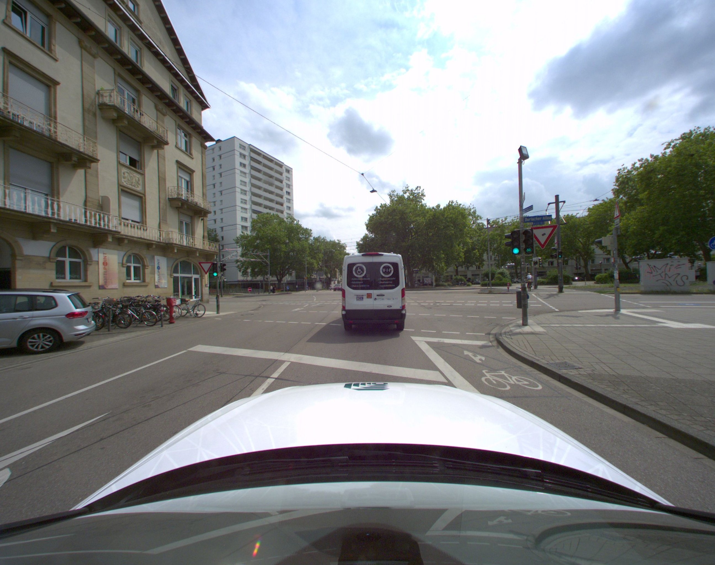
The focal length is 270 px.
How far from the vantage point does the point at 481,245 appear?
76445 millimetres

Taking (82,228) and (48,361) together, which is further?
(82,228)

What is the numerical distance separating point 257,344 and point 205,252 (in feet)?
65.6

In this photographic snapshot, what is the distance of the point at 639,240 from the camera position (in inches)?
1536

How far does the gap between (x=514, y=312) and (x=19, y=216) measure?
69.3ft

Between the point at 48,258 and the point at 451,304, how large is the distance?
20.3 metres

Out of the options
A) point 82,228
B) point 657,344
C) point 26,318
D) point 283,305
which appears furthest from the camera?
point 283,305

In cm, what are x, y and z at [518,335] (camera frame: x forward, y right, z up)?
(708, 413, -142)

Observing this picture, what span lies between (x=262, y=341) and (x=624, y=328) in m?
10.1

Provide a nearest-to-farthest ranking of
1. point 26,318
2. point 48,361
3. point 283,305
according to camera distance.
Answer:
point 48,361 < point 26,318 < point 283,305

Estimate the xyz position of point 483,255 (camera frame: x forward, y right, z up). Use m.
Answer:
(78.20, 35.32, 7.42)

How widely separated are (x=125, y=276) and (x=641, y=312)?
26.0 metres

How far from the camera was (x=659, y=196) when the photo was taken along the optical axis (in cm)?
3563

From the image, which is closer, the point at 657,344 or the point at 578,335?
the point at 657,344

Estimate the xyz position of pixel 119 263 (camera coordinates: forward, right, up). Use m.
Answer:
(15.87, -14.42, 1.04)

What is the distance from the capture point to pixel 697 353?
4.58 meters

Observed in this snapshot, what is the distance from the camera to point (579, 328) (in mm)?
7673

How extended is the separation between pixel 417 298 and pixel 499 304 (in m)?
7.13

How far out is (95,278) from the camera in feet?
47.4

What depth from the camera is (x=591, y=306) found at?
43.1ft

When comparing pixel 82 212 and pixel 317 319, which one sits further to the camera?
pixel 82 212

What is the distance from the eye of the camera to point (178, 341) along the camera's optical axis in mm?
8281

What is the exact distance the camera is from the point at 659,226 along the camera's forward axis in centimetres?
3794
